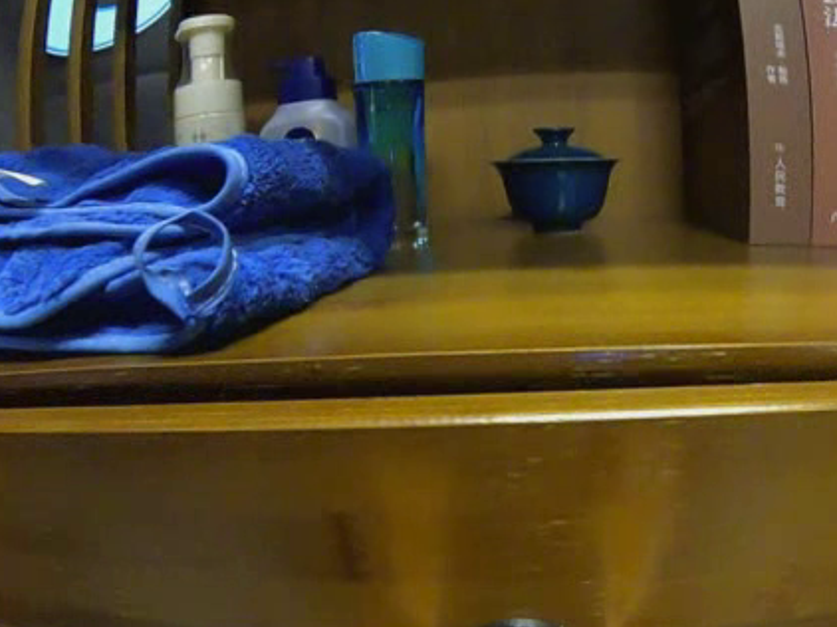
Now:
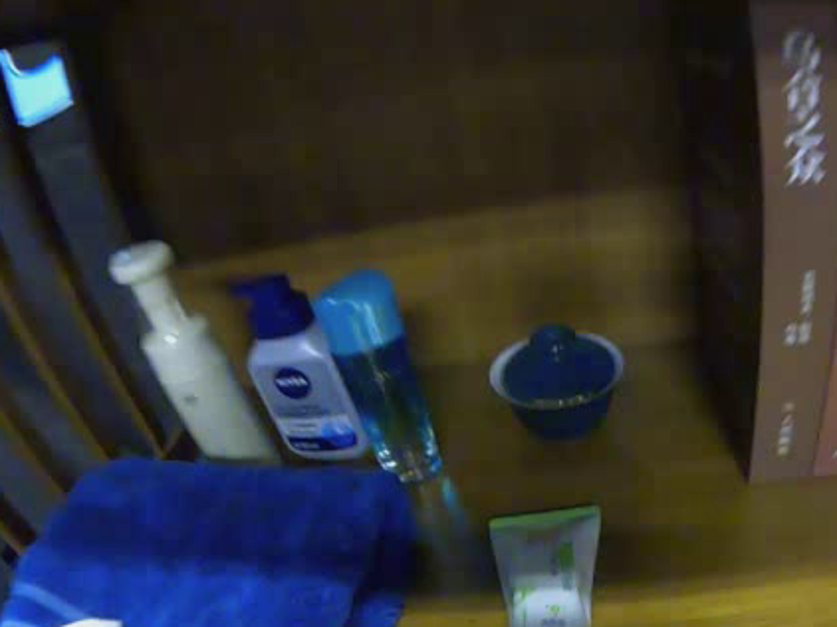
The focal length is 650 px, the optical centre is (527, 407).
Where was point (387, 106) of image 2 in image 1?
out of view
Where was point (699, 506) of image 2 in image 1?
[697, 250]
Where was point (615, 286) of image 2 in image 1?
[607, 156]
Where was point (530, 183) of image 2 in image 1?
[540, 58]
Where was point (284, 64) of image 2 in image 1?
out of view
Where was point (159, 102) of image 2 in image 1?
out of view
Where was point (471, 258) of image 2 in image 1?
[477, 120]
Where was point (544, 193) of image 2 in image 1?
[551, 67]
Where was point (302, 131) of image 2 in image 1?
[356, 5]
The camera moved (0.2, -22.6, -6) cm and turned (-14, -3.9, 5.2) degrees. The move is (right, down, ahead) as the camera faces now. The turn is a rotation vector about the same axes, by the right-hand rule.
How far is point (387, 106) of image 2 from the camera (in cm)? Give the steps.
Match in image 1: out of view, so can't triangulate
Depth by eye ≈ 35.9 cm
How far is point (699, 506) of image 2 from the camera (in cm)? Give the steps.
Match in image 1: (697, 250)
Lens distortion: too large to triangulate
Depth by eye ≈ 32.6 cm
